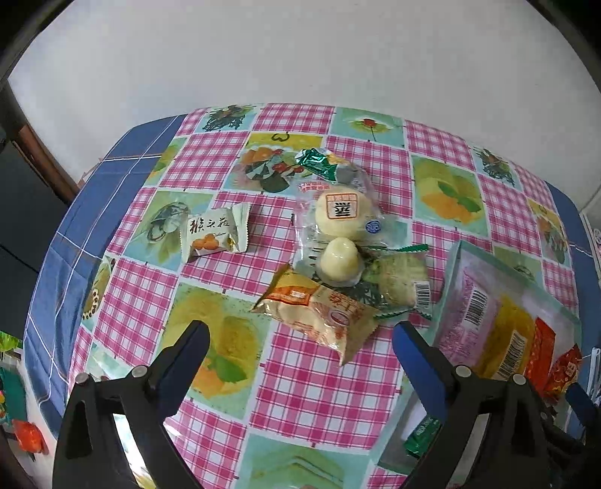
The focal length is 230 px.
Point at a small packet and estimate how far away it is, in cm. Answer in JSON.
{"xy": [341, 323], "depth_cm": 16.6}
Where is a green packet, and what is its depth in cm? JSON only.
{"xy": [422, 437], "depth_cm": 12.9}
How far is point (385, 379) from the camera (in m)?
0.180
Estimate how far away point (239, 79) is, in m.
0.325
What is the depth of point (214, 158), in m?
0.316
